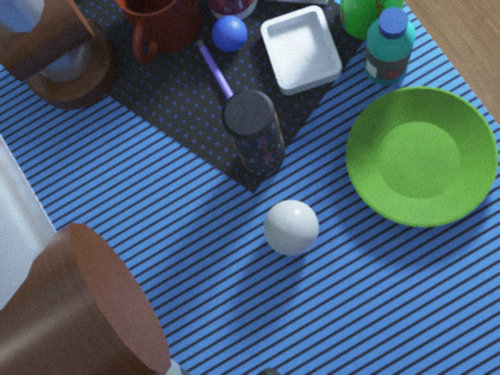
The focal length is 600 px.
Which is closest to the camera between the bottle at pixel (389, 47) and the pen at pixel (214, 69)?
the bottle
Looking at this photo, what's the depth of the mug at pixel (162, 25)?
approximately 69.7 centimeters
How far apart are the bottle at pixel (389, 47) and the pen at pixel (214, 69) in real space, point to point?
approximately 21.8 centimeters
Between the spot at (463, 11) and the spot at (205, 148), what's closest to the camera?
the spot at (205, 148)
